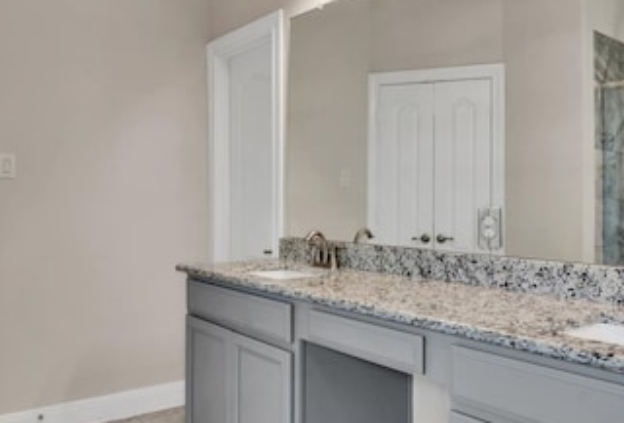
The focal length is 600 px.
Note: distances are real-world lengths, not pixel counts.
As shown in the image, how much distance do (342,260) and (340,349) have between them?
85 cm

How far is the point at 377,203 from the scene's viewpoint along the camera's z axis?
7.81 feet

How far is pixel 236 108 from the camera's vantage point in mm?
3399

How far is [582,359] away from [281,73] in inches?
83.3

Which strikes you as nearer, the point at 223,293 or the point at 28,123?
the point at 223,293

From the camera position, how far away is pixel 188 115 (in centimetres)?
346

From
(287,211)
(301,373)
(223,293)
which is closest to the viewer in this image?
(301,373)

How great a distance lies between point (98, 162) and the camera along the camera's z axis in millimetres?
3165

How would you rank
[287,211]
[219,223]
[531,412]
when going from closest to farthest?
[531,412] < [287,211] < [219,223]

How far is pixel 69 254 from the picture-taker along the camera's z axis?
3086 millimetres

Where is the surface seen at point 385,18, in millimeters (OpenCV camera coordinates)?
(282, -747, 2339)

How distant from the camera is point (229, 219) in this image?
3.44 meters

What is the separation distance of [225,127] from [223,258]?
745mm

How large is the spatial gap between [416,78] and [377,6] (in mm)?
378

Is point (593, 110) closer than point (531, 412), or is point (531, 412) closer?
point (531, 412)

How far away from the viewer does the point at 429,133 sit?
7.07 feet

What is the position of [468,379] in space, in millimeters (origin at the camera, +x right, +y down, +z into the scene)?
(346, 371, 1339)

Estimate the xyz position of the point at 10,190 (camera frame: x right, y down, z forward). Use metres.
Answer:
(-1.45, -0.10, 2.91)

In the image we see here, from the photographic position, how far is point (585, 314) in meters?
1.50

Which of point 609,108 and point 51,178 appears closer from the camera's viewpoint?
point 609,108

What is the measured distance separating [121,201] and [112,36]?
88 centimetres

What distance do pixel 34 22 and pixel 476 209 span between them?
2.33m

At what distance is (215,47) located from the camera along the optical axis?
135 inches
